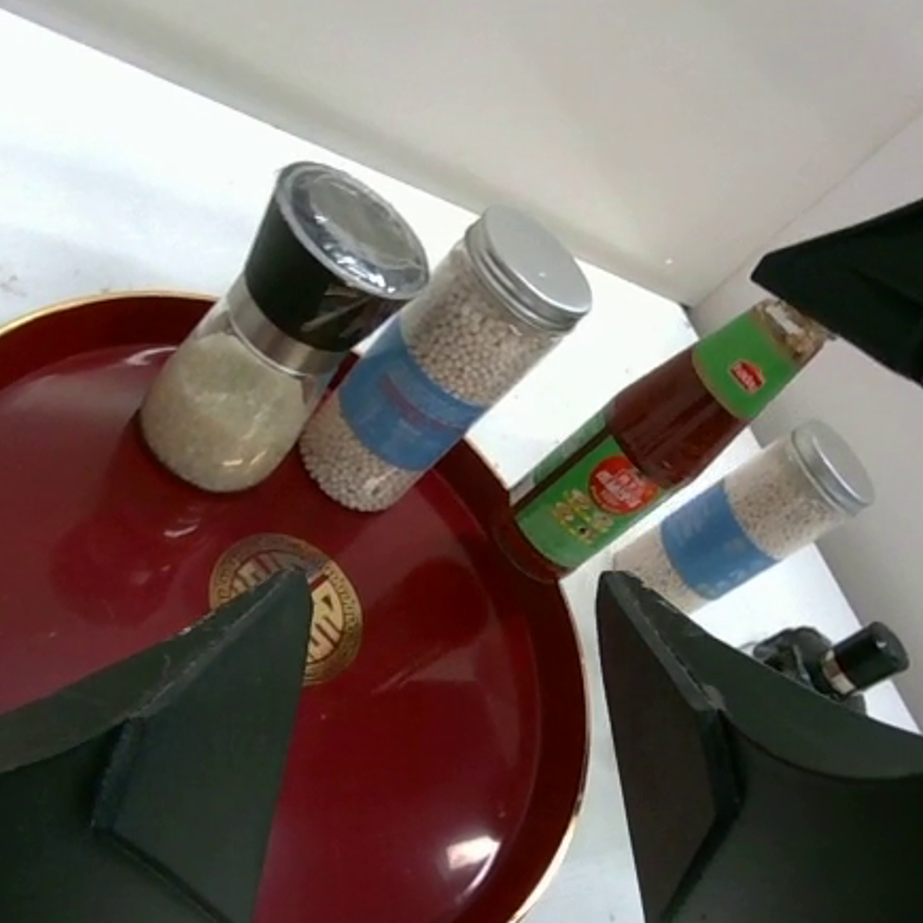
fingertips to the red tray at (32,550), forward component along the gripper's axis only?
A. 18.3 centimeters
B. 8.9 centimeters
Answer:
B. 8.9 centimeters
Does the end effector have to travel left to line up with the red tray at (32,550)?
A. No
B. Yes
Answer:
B. Yes
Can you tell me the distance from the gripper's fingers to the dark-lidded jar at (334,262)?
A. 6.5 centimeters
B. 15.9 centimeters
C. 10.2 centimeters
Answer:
B. 15.9 centimeters
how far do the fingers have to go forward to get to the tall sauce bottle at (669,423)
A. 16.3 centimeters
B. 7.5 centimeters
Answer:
A. 16.3 centimeters
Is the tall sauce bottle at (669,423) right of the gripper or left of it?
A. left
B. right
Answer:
B. right
